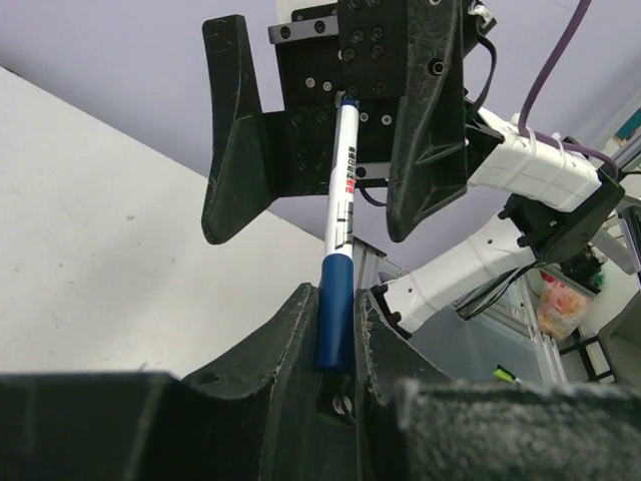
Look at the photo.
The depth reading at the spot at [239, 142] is 8 in.
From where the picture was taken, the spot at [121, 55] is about 30 in away.
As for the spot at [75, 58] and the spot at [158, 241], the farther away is the spot at [75, 58].
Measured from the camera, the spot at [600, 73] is 26 in away.
